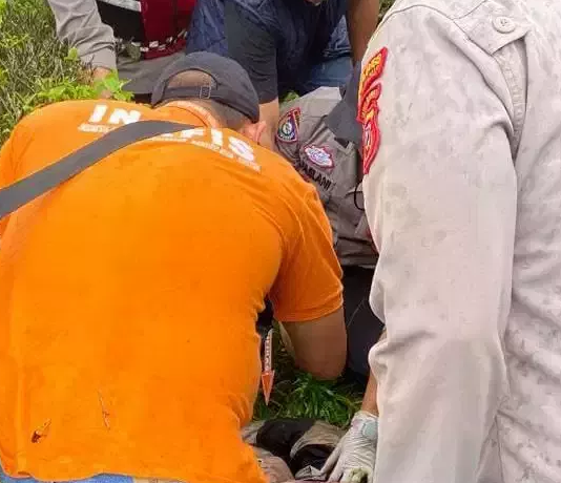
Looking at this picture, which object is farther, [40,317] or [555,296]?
[40,317]

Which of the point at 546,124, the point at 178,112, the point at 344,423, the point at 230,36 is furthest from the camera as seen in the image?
the point at 230,36

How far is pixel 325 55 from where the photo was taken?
4336 mm

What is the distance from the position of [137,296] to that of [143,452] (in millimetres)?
281

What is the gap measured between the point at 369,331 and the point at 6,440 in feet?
5.26

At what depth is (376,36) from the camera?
4.16 ft

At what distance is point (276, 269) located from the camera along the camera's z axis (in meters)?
1.88

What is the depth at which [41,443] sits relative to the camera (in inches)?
63.5

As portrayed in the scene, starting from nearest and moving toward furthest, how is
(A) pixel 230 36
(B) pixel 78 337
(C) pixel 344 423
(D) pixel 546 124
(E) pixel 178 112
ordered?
(D) pixel 546 124, (B) pixel 78 337, (E) pixel 178 112, (C) pixel 344 423, (A) pixel 230 36

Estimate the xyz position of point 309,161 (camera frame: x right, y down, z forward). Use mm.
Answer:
(101, -283, 3071)

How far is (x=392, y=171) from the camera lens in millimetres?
1173

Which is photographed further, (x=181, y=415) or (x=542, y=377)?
(x=181, y=415)

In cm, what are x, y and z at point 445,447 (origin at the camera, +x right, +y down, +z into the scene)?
(22, 28, 121)

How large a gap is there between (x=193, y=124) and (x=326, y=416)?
147 centimetres

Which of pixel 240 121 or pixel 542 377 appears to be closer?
pixel 542 377

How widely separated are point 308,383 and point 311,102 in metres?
1.02

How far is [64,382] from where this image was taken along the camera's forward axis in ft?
5.30

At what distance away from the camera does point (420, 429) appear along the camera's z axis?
1.22 m

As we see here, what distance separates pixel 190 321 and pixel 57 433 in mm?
314

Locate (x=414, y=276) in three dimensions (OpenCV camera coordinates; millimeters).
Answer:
(176, 46, 1164)

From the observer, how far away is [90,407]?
1.60 meters

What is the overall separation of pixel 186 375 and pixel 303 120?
1.69 m

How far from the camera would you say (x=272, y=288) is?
6.81 ft
